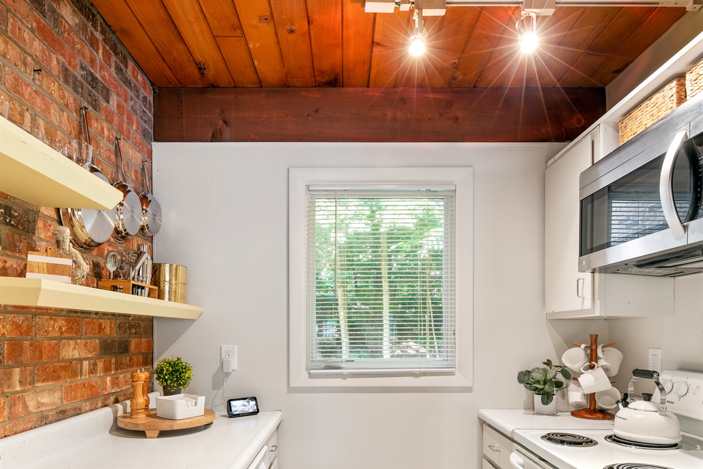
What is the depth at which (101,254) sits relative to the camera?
223cm

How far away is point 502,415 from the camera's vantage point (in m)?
2.61

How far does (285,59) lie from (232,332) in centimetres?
131

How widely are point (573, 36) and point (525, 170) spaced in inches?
29.1

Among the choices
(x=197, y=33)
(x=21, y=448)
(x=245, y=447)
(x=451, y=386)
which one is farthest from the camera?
(x=451, y=386)

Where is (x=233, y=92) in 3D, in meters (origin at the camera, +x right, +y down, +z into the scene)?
(-0.59, -0.71, 2.93)

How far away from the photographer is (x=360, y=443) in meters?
2.79

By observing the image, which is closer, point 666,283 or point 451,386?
point 666,283

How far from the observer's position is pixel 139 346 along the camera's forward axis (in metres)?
2.60

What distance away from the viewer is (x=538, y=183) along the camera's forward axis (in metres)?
2.91

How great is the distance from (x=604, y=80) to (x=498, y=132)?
1.82 feet

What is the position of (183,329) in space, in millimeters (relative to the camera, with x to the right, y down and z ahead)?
(-807, 455, 2807)

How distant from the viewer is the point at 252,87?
2.93m

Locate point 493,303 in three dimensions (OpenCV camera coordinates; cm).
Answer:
(70, 34, 286)

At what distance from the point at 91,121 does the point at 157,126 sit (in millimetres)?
760

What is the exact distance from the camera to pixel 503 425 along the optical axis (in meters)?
2.41

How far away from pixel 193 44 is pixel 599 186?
1723 millimetres

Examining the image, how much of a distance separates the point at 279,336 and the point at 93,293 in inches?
50.7

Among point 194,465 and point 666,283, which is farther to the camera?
point 666,283

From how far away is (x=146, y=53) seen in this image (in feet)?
8.34

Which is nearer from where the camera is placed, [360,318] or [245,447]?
[245,447]

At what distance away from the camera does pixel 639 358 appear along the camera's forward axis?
254 centimetres

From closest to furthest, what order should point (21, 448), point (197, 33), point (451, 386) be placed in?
point (21, 448)
point (197, 33)
point (451, 386)
